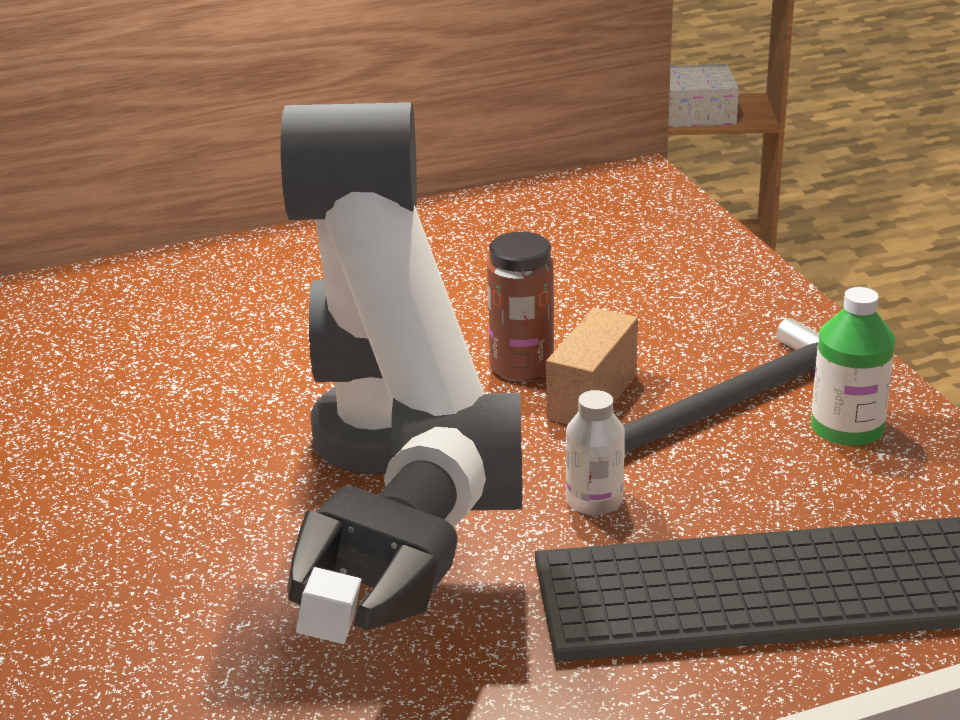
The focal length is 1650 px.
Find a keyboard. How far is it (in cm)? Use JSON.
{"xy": [751, 588], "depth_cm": 136.2}
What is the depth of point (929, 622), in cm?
133.1
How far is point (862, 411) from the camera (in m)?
1.54
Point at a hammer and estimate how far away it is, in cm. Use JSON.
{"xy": [730, 388], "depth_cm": 161.1}
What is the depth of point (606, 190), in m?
2.05
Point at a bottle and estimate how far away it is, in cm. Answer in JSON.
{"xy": [595, 456], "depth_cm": 144.8}
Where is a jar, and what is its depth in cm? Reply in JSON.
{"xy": [520, 305], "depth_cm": 162.3}
